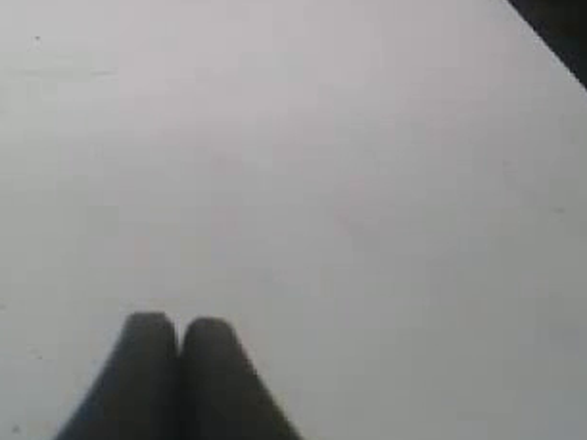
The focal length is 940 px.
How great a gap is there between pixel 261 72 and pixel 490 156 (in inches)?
4.85

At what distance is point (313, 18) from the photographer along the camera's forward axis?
53.3 cm

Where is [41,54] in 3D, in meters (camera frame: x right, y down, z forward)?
(-0.134, -0.087, 0.487)

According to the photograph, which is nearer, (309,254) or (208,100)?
(309,254)

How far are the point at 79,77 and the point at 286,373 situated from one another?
219mm

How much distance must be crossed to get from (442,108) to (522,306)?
13.3cm

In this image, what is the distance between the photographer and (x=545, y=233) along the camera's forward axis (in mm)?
390

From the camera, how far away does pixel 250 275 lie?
1.184 ft

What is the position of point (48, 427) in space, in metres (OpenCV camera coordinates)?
(-0.078, 0.066, 0.301)

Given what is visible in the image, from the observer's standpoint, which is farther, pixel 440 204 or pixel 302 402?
pixel 440 204

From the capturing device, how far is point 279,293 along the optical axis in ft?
1.163

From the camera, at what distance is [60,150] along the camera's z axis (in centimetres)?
41.9

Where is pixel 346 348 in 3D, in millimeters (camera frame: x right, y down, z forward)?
(18, 44, 334)

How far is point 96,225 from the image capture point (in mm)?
379

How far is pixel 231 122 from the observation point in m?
0.443

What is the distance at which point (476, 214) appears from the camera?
1.305ft

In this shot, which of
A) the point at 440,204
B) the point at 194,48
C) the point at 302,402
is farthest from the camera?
the point at 194,48

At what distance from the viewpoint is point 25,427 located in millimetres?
300

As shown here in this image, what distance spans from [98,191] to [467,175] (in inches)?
6.23

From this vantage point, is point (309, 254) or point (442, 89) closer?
point (309, 254)

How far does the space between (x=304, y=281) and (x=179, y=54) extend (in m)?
0.184

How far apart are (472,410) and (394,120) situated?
17.1cm

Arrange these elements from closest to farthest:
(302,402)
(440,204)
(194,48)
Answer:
(302,402)
(440,204)
(194,48)
